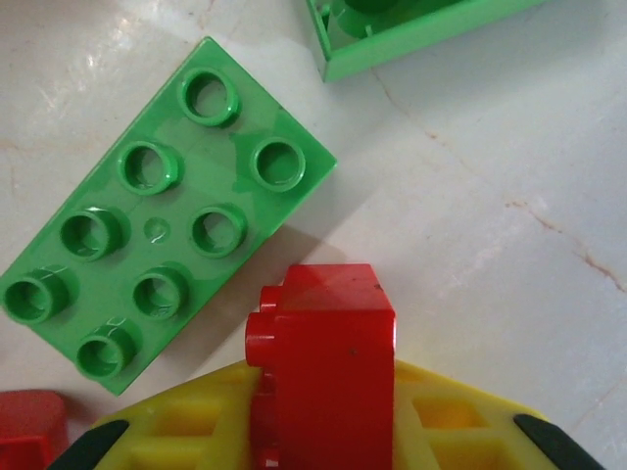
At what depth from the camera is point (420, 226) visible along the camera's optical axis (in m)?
0.089

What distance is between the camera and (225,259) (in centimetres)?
7.0

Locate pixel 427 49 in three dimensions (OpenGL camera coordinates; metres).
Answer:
(0.025, 0.040, -0.083)

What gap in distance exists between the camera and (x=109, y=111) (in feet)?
0.276

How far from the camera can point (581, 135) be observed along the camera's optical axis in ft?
0.284

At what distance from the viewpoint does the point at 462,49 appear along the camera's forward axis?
0.272 ft

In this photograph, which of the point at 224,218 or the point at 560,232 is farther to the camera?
the point at 560,232

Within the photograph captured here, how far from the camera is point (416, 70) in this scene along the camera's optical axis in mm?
84

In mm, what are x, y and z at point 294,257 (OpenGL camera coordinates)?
(-5, -5, -90)

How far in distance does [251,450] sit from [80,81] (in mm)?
83

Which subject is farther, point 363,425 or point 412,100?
point 412,100

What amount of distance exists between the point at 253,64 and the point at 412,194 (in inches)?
1.79

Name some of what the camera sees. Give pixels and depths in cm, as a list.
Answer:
- red brick [323,343]: 6.0 cm

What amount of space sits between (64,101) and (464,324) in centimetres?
10.5

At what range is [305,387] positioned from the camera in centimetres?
6.2

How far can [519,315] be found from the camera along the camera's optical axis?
0.093m

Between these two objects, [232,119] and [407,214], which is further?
[407,214]

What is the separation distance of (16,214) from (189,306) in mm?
51
